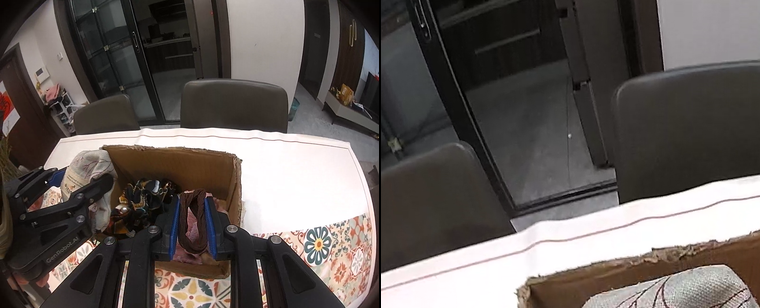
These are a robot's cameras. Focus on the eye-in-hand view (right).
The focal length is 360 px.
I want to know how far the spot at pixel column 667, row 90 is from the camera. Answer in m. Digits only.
0.467
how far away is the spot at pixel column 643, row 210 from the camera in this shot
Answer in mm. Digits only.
419
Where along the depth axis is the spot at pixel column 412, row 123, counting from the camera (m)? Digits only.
1.445
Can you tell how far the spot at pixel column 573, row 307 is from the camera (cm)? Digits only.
19.7
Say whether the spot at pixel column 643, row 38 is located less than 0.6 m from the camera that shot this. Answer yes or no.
No
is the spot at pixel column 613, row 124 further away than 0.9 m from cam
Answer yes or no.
No
